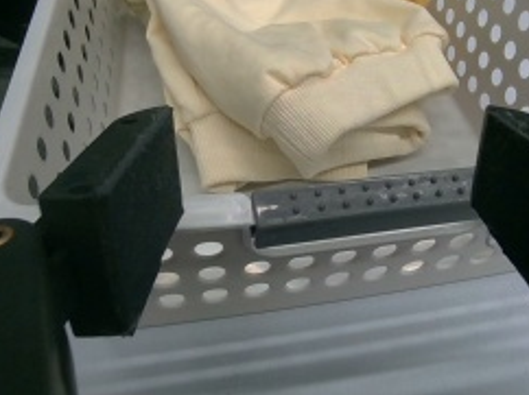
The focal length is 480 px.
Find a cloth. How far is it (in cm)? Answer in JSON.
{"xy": [298, 57], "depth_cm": 19.6}
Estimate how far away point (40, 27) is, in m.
0.161
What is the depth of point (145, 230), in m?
0.087
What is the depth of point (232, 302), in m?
0.173
